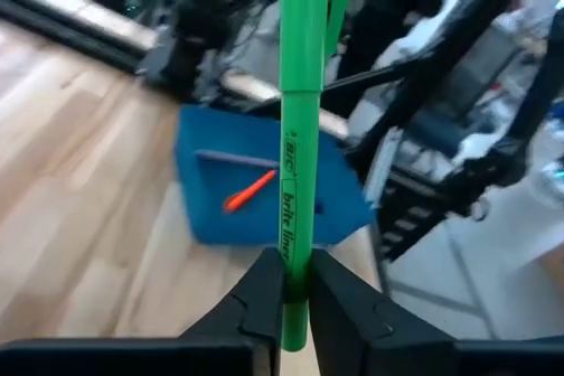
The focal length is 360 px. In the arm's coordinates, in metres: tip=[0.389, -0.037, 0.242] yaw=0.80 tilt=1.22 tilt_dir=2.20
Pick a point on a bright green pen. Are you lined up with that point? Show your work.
Bright green pen: at (293, 168)
Where the gripper would land if lowered straight down: (301, 267)
Error right in the image ≈ -0.015 m
Error up in the image ≈ 0.007 m
Image right, in the arm's axes = (cos(yaw), sin(yaw)) = (cos(0.80), sin(0.80)) = (0.697, 0.717)
Image up, in the arm's axes = (-sin(yaw), cos(yaw)) = (-0.717, 0.697)
Move = error right * image right + error up * image up = -0.015 * (0.697, 0.717) + 0.007 * (-0.717, 0.697) = (-0.015, -0.006) m
Target = tip + move = (0.389, -0.037) + (-0.015, -0.006) = (0.374, -0.043) m
Distance to move = sqrt((-0.015)^2 + (-0.006)^2) = 0.016 m
Lined up (within 0.02 m)? 0.016 < 0.02, so yes
